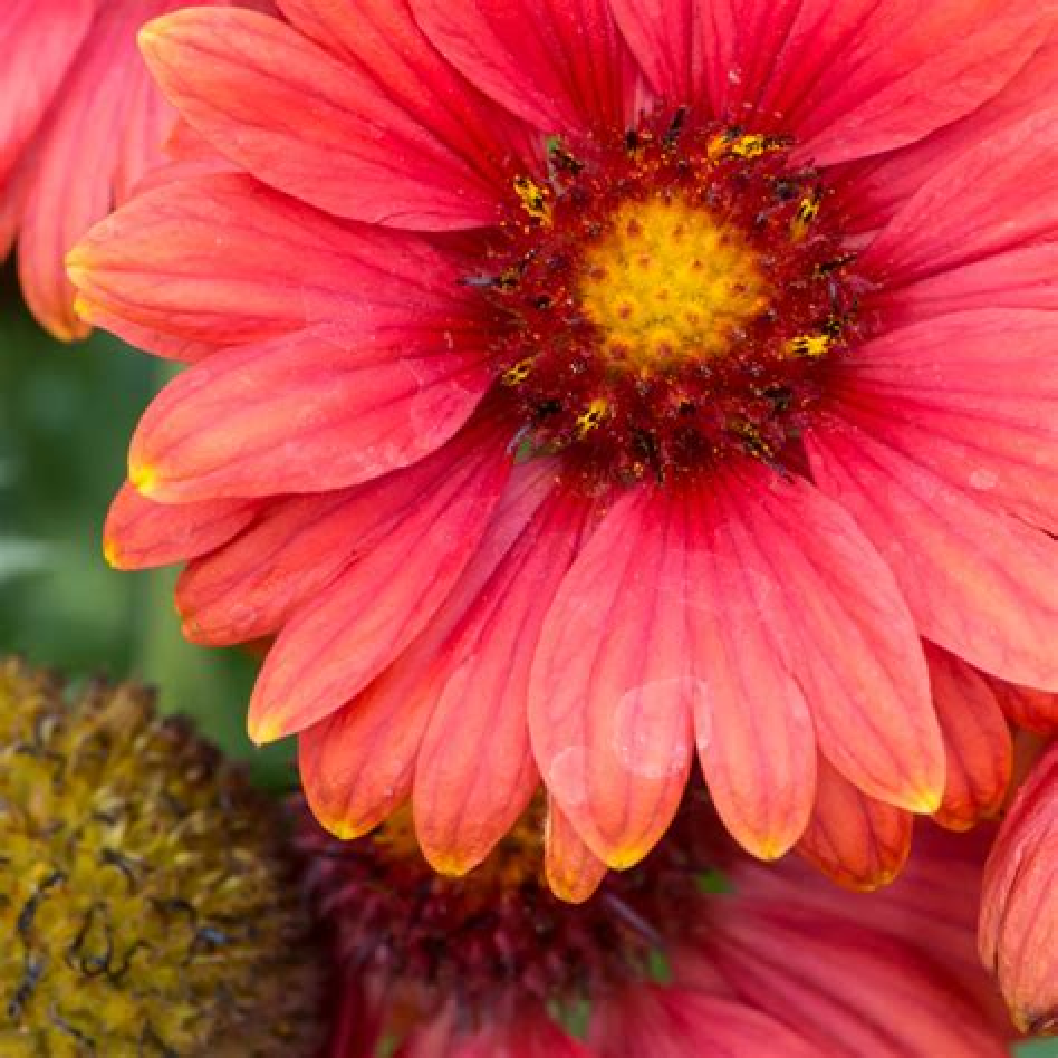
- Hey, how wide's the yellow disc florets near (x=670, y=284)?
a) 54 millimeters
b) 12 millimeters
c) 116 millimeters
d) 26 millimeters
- b)
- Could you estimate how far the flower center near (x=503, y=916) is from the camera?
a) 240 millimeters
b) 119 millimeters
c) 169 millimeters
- a)
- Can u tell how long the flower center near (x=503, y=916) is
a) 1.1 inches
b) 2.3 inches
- a)
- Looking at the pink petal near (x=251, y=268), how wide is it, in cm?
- 1.0 centimeters.
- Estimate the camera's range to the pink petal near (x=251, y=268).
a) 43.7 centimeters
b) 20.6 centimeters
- b)
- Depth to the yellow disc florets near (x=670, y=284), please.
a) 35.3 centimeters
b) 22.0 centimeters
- b)
